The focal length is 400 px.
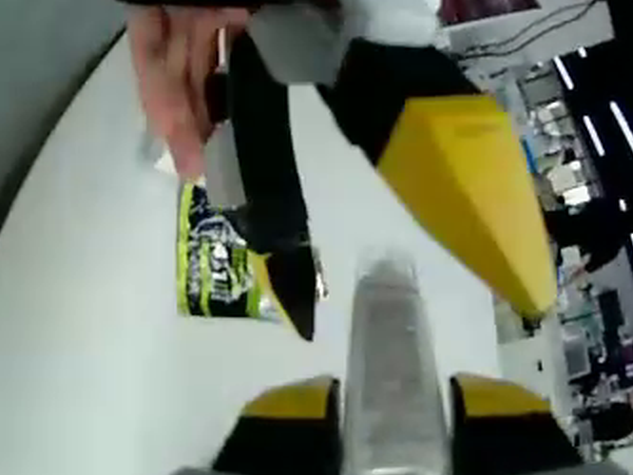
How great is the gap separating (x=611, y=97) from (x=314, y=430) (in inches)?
233.23

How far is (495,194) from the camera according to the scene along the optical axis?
6.6 centimetres

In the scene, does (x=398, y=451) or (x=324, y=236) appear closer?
(x=398, y=451)

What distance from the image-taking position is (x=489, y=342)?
101.8 cm

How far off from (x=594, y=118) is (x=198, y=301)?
5701mm

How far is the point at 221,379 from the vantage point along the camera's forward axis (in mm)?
327

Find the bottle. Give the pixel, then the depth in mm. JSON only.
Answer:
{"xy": [390, 375], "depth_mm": 108}

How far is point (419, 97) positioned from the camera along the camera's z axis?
0.070 m

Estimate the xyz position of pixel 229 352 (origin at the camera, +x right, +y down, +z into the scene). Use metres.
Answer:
(-0.081, 0.103, 0.344)

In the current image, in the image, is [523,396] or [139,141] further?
[139,141]

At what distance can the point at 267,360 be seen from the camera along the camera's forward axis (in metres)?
0.376

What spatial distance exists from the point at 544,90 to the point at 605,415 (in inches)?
167.45

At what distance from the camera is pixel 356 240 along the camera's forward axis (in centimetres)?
58.0

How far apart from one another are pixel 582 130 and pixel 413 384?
571.7 cm

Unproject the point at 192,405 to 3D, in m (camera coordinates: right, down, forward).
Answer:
(-0.105, 0.136, 0.294)

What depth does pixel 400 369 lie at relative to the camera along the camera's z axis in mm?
110

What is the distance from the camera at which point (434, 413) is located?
9.2 cm
